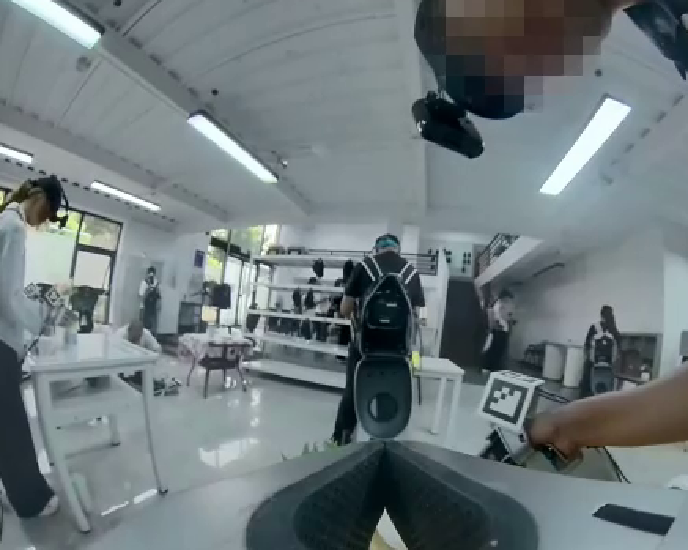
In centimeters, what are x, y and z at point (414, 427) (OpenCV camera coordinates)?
(70.2, 154.8, 202.7)

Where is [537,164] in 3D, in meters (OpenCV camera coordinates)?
(1.953, -1.271, 1.993)

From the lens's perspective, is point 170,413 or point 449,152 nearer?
point 170,413

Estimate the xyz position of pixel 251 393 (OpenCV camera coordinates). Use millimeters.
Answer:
(-1190, 1406, 2649)

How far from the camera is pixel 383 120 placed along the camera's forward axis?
6.885ft

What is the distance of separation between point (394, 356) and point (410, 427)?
1421mm

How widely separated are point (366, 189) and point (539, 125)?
88.95 inches

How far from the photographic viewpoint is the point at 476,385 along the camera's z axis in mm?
2817

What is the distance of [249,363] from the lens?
3556 mm

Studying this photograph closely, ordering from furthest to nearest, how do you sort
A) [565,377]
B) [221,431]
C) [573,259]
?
[573,259], [565,377], [221,431]

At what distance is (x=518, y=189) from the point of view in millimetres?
2500

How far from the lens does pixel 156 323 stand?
4.429 m

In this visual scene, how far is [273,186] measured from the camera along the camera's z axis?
10.756ft

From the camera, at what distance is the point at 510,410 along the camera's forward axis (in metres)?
0.219

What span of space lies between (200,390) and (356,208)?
3380mm

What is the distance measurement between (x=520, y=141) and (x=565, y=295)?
3540 millimetres

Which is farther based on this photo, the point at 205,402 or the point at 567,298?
the point at 567,298

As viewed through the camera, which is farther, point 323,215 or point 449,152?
point 323,215

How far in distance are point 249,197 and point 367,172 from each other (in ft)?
6.752

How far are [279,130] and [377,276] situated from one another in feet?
6.662

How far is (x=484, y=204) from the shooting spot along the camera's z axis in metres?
3.041

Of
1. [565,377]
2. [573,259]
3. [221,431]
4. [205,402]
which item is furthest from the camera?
[573,259]

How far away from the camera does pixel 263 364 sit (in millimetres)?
3519
